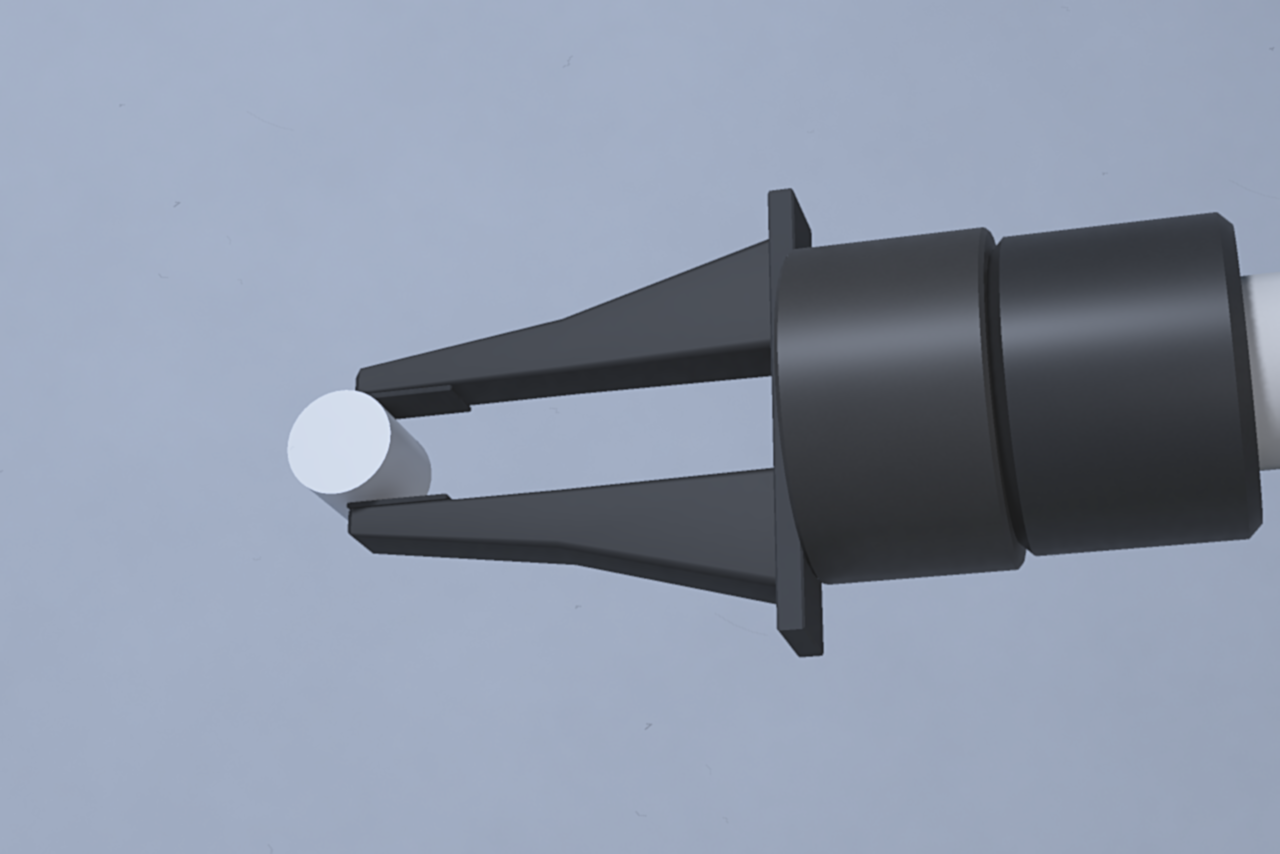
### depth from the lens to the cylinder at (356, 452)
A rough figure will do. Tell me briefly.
Somewhere near 49 centimeters.

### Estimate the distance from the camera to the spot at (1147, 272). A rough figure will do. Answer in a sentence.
That's 44 centimeters.

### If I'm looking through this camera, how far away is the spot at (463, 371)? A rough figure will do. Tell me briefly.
Somewhere near 50 centimeters.

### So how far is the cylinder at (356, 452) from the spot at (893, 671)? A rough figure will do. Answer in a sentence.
They're about 32 centimeters apart.

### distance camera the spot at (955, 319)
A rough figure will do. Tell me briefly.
Roughly 44 centimeters from the viewpoint.

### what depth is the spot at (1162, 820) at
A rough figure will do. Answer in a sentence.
It's 74 centimeters away.

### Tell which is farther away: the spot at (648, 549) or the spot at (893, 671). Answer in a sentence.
It's the spot at (893, 671).

